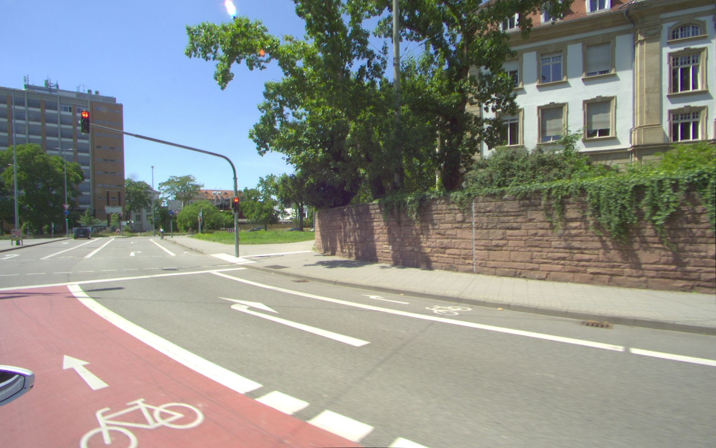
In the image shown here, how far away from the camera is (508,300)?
25.2 ft

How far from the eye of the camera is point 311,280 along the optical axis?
38.1 ft

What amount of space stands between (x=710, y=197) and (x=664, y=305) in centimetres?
245

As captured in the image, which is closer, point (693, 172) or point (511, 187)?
point (693, 172)

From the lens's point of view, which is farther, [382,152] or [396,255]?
[382,152]

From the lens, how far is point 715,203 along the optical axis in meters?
7.40

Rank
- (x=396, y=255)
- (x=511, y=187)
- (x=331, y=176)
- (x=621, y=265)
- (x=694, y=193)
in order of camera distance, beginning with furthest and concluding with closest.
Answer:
(x=331, y=176) → (x=396, y=255) → (x=511, y=187) → (x=621, y=265) → (x=694, y=193)

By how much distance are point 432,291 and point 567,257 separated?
3597mm

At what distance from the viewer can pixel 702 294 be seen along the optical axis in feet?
25.2

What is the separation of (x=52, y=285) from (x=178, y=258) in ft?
30.2

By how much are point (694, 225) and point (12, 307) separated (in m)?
14.0

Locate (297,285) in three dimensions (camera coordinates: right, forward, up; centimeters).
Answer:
(-177, 1057, -150)

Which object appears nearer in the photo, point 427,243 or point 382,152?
point 427,243

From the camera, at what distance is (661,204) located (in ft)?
26.0

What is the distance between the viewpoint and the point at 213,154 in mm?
18839

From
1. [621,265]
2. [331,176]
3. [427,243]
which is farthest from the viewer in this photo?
[331,176]

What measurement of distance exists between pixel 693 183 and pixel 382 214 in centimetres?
909

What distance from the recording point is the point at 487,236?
35.3 ft

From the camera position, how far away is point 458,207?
1141 cm

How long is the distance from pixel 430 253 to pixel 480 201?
2.48 m

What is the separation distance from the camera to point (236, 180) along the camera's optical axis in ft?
65.4

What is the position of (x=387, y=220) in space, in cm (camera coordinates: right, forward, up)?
(109, 1396, 36)

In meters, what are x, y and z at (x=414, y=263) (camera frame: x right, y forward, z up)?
(1.99, 13.00, -1.10)
